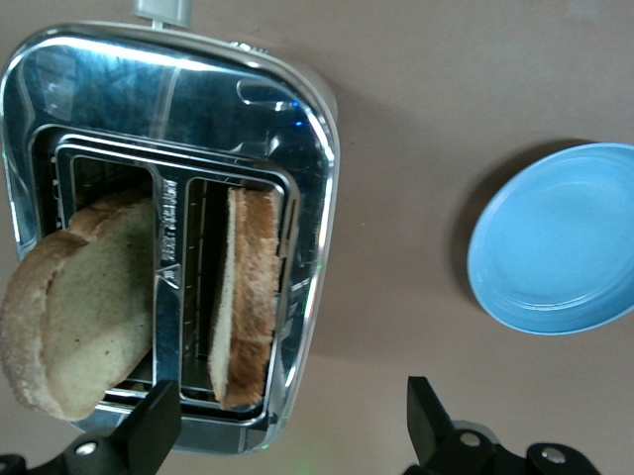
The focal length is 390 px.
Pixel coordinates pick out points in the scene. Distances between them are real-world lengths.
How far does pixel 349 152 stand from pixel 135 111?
0.216 meters

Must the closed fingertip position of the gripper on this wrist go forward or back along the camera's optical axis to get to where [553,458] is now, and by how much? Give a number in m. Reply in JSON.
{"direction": "back", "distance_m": 0.071}

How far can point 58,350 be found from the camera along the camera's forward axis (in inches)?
6.42

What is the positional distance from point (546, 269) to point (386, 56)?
260mm

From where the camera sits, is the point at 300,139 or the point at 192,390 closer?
the point at 300,139

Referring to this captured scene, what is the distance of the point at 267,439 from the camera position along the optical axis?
248mm

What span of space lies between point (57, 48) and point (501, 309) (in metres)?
0.409

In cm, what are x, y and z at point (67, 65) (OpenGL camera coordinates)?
(-10.0, 7.0, -15.1)

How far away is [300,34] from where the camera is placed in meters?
0.307

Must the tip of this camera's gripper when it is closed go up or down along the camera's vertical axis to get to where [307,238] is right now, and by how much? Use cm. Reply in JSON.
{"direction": "up", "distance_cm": 6.4}

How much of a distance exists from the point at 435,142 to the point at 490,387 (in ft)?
1.015

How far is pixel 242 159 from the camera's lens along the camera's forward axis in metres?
0.165

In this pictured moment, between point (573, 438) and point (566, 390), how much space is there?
9.0 centimetres

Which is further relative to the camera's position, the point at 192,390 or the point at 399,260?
the point at 399,260

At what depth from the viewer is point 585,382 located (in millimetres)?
457

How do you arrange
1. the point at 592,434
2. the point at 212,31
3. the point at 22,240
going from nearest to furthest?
the point at 22,240, the point at 212,31, the point at 592,434

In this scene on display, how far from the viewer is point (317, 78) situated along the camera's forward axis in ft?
0.976

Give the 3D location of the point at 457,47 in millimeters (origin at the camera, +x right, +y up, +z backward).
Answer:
(111, 158, -309)

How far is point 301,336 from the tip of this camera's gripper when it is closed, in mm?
50

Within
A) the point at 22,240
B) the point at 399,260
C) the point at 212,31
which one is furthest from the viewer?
the point at 399,260

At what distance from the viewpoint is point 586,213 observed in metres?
0.359

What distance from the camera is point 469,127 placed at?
1.099 ft

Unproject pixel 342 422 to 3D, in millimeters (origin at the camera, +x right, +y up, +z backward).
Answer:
(28, -232, -491)

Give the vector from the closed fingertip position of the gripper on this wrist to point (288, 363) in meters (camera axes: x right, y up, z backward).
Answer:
(-0.008, -0.008, -0.057)

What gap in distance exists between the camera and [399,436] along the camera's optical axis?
0.501 metres

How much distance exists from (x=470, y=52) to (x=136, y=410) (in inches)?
13.17

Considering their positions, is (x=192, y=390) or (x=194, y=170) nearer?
(x=194, y=170)
